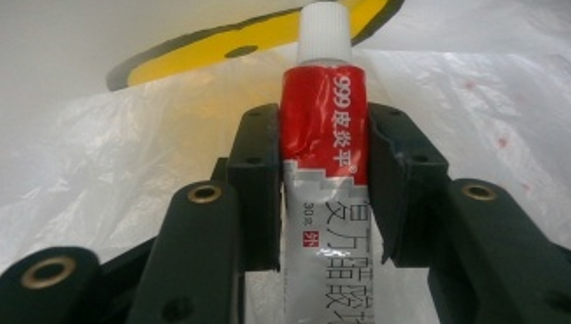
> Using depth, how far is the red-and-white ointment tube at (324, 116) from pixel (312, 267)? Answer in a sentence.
Going straight from the red-and-white ointment tube at (324, 116) to pixel (312, 267) covers 3.9 cm.
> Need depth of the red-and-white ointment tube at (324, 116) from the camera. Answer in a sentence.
The scene depth at the red-and-white ointment tube at (324, 116) is 8.7 cm.
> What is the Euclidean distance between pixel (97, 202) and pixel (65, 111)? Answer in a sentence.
From pixel (97, 202) to pixel (65, 111) it is 4.7 cm.
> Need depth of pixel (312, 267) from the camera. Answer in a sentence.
The camera sees pixel (312, 267) at a depth of 9.8 cm.
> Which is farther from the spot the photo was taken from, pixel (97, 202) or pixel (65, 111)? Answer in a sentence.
In this photo, of pixel (97, 202) and pixel (65, 111), the more distant one is pixel (65, 111).
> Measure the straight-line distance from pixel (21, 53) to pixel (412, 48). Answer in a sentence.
The real-world distance between pixel (21, 53) and pixel (412, 48) is approximately 18.8 cm.
